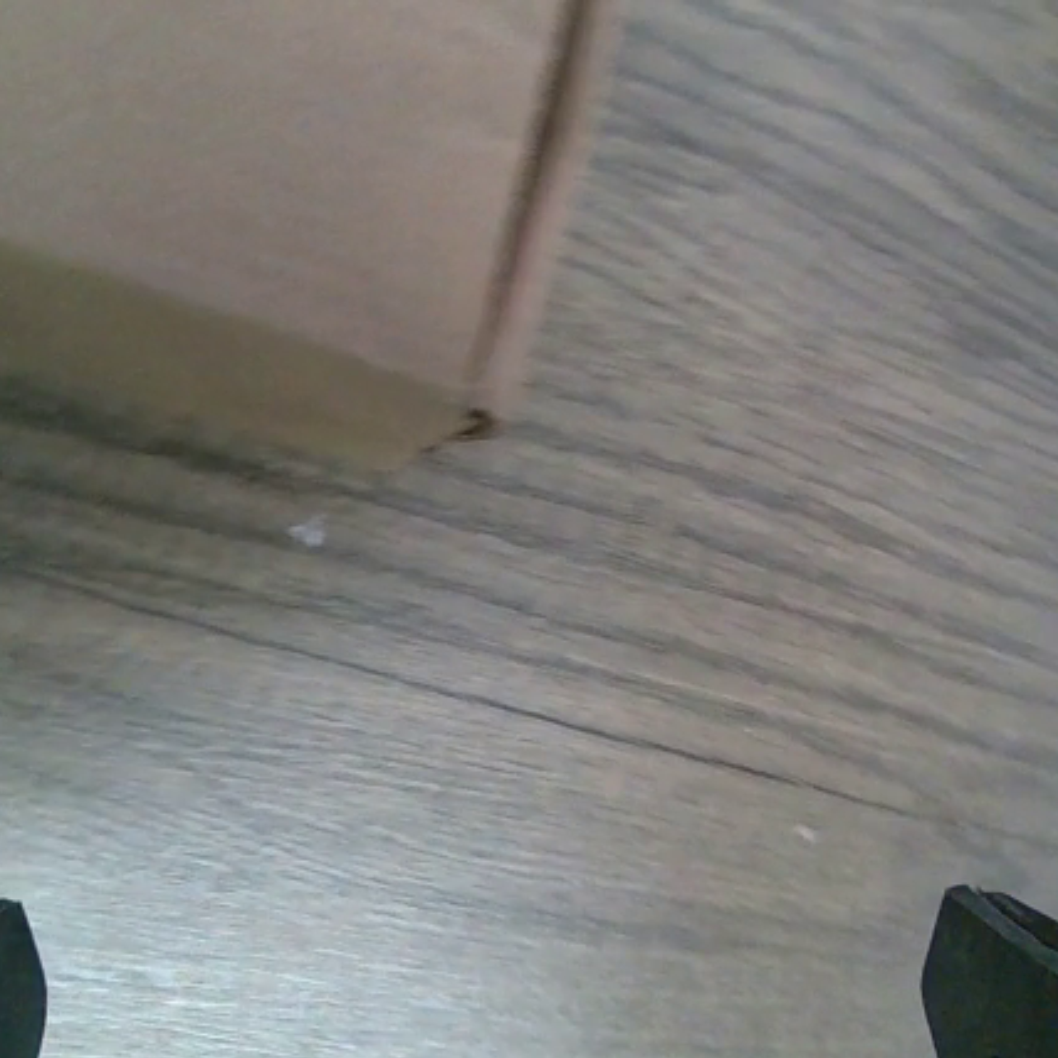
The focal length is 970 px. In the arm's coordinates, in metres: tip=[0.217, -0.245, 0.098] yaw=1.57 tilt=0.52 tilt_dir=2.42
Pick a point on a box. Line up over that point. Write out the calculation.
Box: at (265, 221)
Spot straight below the gripper: (307, 766)
Offset right in the picture ~ -0.013 m
Offset up in the picture ~ 0.083 m
Picture right, in the arm's axes = (cos(yaw), sin(yaw)) = (cos(1.57), sin(1.57)) = (0.001, 1.000)
Picture up, in the arm's axes = (-sin(yaw), cos(yaw)) = (-1.000, 0.001)
Move = offset right * picture right + offset up * picture up = -0.013 * (0.001, 1.000) + 0.083 * (-1.000, 0.001) = (-0.083, -0.013) m
New position = tip + move = (0.217, -0.245) + (-0.083, -0.013) = (0.134, -0.258) m
Length of the move = sqrt((-0.083)**2 + (-0.013)**2) = 0.084 m
Lined up to begin with (within 0.02 m)? 0.084 >= 0.02, so no
